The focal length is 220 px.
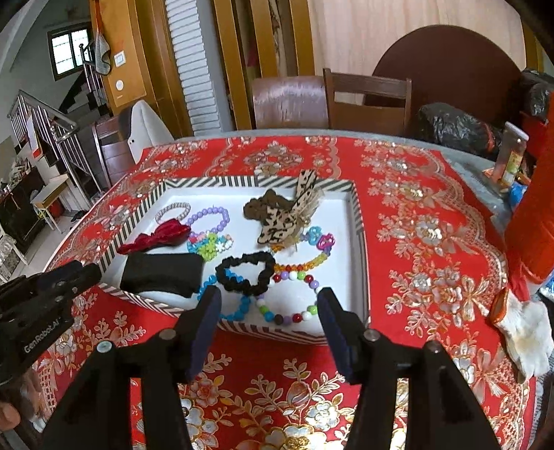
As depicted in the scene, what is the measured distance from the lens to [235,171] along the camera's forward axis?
1.444ft

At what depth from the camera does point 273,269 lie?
238 mm

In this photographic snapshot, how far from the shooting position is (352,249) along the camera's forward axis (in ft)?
0.850

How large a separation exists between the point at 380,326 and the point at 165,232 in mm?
290

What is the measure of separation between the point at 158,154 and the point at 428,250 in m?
0.703

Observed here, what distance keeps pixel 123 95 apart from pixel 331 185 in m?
1.341

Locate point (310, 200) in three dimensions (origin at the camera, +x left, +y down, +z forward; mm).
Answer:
(-46, -33, 300)

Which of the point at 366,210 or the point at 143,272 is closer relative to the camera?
the point at 143,272

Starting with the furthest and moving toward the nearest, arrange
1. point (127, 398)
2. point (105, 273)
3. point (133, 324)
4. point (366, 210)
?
point (366, 210) → point (105, 273) → point (133, 324) → point (127, 398)

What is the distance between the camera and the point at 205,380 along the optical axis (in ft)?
0.529

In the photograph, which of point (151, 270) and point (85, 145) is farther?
point (85, 145)

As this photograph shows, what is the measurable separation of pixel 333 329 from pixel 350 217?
0.235 meters

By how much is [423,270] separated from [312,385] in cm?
18.7

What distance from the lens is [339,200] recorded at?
0.332m

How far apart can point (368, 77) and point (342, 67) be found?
0.837 ft

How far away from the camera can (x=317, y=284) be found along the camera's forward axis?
8.82 inches

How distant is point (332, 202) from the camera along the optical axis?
0.332 metres

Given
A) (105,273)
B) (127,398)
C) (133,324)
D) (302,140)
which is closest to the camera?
(127,398)

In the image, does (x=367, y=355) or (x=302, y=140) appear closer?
(x=367, y=355)

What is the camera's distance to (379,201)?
1.091 ft

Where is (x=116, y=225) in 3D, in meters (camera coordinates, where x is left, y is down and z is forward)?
(0.312, -0.002, 0.353)

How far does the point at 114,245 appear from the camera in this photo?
26.2cm

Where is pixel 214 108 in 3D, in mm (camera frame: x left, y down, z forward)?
(329, -629, 1049)
